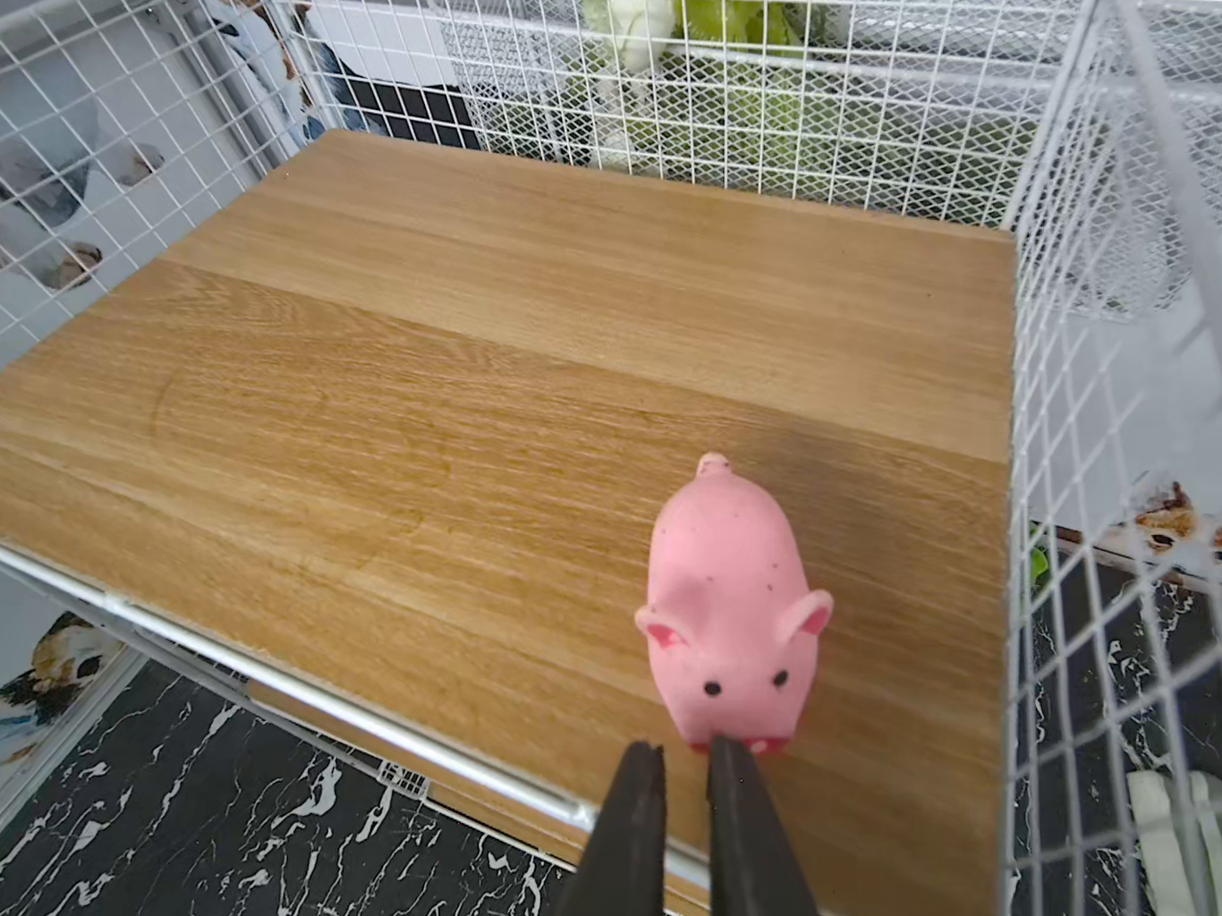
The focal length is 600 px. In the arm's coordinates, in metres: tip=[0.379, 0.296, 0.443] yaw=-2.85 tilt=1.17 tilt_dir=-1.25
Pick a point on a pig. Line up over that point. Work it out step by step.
Pig: pixel (729, 608)
Going straight down, the gripper lands at: (692, 770)
Error right in the image: about 0.007 m
Error up in the image: about 0.018 m
Image right, in the arm's axes = (cos(yaw), sin(yaw)) = (cos(-2.85), sin(-2.85)) = (-0.958, -0.287)
Image up, in the arm's axes = (-sin(yaw), cos(yaw)) = (0.287, -0.958)
Move = error right * image right + error up * image up = 0.007 * (-0.958, -0.287) + 0.018 * (0.287, -0.958) = (-0.002, -0.019) m
Goal = tip + move = (0.379, 0.296) + (-0.002, -0.019) = (0.377, 0.277) m
Distance to move = sqrt((-0.002)^2 + (-0.019)^2) = 0.019 m
Lined up already (within 0.02 m)? 0.019 < 0.02, so yes
